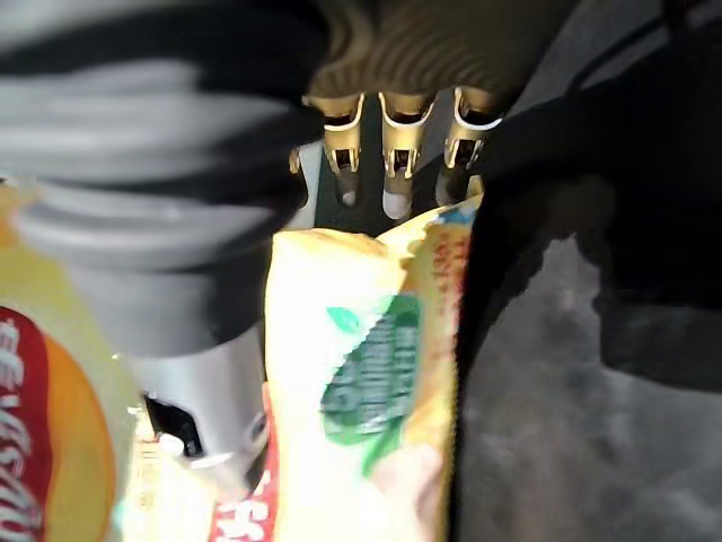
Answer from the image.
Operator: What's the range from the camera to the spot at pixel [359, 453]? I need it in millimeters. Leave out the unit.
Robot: 138
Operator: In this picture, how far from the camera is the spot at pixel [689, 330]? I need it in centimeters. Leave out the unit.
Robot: 11.5
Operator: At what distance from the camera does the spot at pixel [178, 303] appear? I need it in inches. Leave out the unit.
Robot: 2.4
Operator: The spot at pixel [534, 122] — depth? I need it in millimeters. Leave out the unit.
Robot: 168
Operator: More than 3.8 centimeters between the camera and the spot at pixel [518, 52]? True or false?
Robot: true
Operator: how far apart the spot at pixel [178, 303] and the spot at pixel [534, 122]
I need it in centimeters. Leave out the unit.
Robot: 17.8
